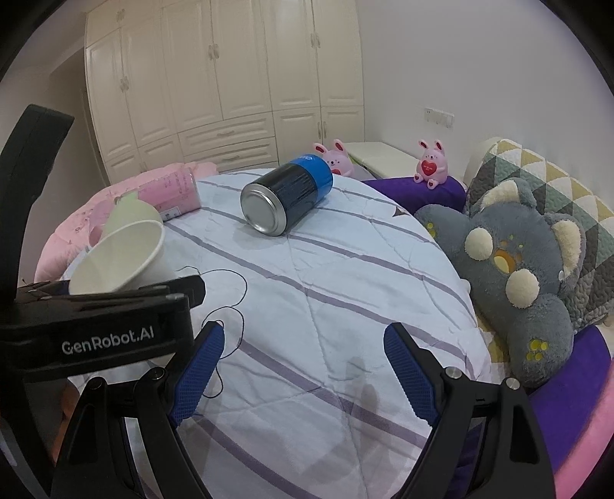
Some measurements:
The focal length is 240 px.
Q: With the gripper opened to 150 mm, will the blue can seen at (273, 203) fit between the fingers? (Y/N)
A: Y
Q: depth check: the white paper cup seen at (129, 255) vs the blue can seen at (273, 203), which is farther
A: the blue can
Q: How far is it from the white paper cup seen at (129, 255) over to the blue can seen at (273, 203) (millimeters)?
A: 145 mm
